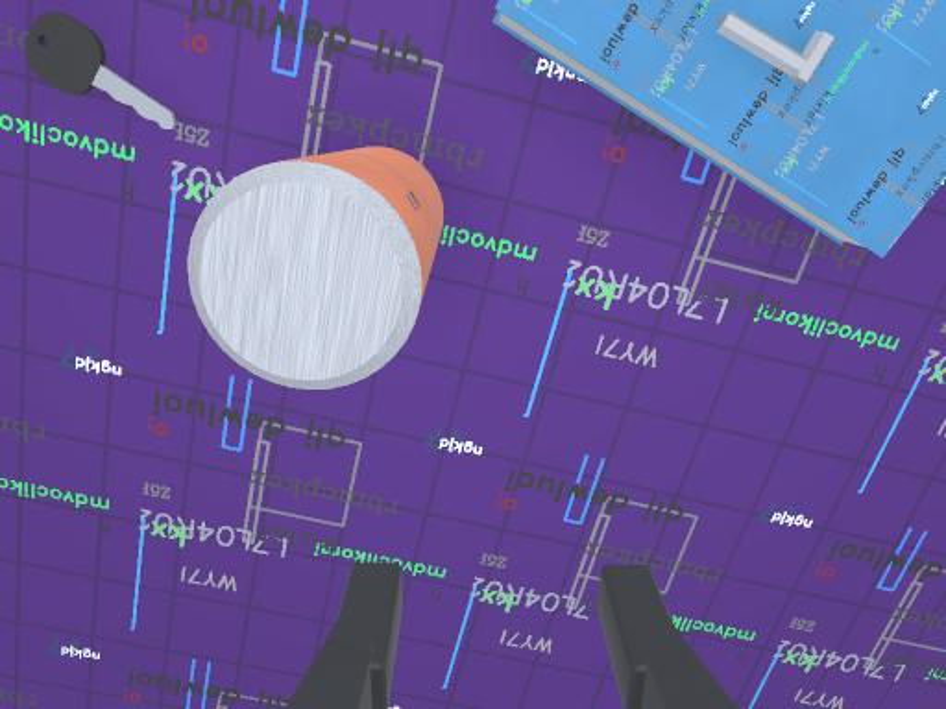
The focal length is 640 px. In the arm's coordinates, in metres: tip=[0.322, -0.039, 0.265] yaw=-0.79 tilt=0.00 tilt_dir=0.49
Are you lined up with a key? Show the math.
Key: pixel (84, 65)
Going straight down, the gripper lands at: (483, 316)
Offset right in the picture ≈ -0.155 m
Offset up in the picture ≈ 0.100 m
Picture right, in the arm's axes = (cos(yaw), sin(yaw)) = (cos(-0.79), sin(-0.79)) = (0.704, -0.710)
Picture up, in the arm's axes = (-sin(yaw), cos(yaw)) = (0.710, 0.704)
Move = offset right · picture right + offset up · picture up = -0.155 · (0.704, -0.710) + 0.100 · (0.710, 0.704) = (-0.038, 0.180) m
New position = tip + move = (0.322, -0.039) + (-0.038, 0.180) = (0.284, 0.141) m
Distance to move = √((-0.038)² + 0.180²) = 0.184 m
Lined up (within 0.02 m)? 0.184 ≥ 0.02, so no
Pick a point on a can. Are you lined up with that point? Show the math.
Can: pixel (316, 264)
Going straight down, the gripper lands at: (483, 316)
Offset right in the picture ≈ -0.039 m
Offset up in the picture ≈ 0.050 m
Picture right, in the arm's axes = (cos(yaw), sin(yaw)) = (cos(-0.79), sin(-0.79)) = (0.704, -0.710)
Picture up, in the arm's axes = (-sin(yaw), cos(yaw)) = (0.710, 0.704)
Move = offset right · picture right + offset up · picture up = -0.039 · (0.704, -0.710) + 0.050 · (0.710, 0.704) = (0.008, 0.063) m
New position = tip + move = (0.322, -0.039) + (0.008, 0.063) = (0.330, 0.024) m
Distance to move = √(0.008² + 0.063²) = 0.064 m
Lined up (within 0.02 m)? 0.064 ≥ 0.02, so no
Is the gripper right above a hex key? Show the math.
Hex key: pixel (776, 48)
Going straight down, the gripper lands at: (483, 316)
Offset right in the picture ≈ 0.096 m
Offset up in the picture ≈ 0.104 m
Picture right, in the arm's axes = (cos(yaw), sin(yaw)) = (cos(-0.79), sin(-0.79)) = (0.704, -0.710)
Picture up, in the arm's axes = (-sin(yaw), cos(yaw)) = (0.710, 0.704)
Move = offset right · picture right + offset up · picture up = 0.096 · (0.704, -0.710) + 0.104 · (0.710, 0.704) = (0.141, 0.005) m
New position = tip + move = (0.322, -0.039) + (0.141, 0.005) = (0.463, -0.034) m
Distance to move = √(0.141² + 0.005²) = 0.141 m
Lined up (within 0.02 m)? 0.141 ≥ 0.02, so no
